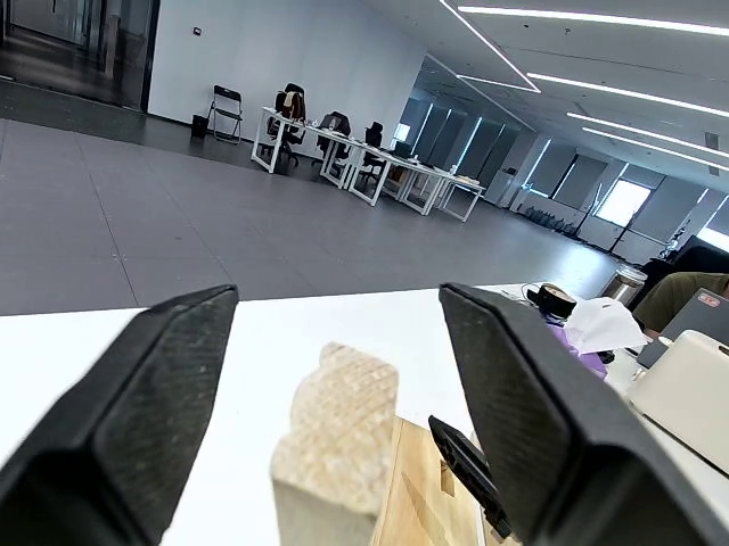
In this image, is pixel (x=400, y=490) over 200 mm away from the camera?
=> yes
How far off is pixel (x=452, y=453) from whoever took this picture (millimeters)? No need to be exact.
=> approx. 265 mm
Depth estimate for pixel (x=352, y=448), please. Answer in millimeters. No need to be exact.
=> approx. 92 mm
